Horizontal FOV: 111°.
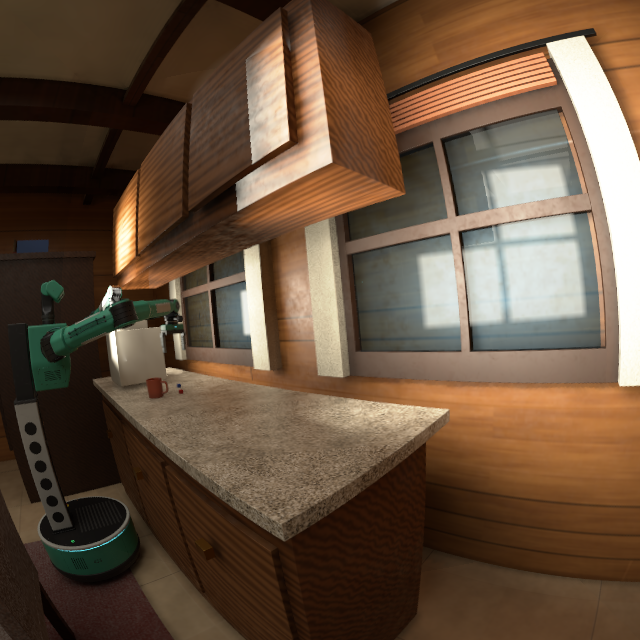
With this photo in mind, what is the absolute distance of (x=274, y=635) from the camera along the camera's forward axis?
2.046ft

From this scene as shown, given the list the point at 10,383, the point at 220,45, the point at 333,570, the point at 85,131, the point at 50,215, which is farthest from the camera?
the point at 50,215

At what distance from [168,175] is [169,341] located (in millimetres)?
2591

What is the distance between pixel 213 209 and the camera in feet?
3.429

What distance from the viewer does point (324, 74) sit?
0.677 m

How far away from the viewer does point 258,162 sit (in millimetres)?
790

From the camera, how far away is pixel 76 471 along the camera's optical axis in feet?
6.411

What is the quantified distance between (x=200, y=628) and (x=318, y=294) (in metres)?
1.693

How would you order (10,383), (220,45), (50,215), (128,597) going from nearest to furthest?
(128,597) < (220,45) < (10,383) < (50,215)

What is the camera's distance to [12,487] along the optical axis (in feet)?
5.728

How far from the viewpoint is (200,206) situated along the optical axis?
3.453 ft

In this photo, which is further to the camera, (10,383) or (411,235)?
(10,383)

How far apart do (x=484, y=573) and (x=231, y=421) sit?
4.454ft

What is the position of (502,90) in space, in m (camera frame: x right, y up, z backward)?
(0.703, 0.883, -0.918)

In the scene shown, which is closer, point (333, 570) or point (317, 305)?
point (333, 570)

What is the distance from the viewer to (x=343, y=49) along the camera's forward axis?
752mm

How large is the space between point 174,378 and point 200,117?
5.131ft

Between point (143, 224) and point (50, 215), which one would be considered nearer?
point (143, 224)

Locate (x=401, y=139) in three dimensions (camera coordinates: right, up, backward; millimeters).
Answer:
(363, 804, -1289)

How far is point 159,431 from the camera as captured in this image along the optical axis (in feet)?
3.075

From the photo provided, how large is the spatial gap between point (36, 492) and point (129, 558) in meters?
1.345

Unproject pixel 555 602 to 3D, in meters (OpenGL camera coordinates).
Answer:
(0.975, -1.170, -0.748)

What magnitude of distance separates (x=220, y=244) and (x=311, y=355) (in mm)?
832
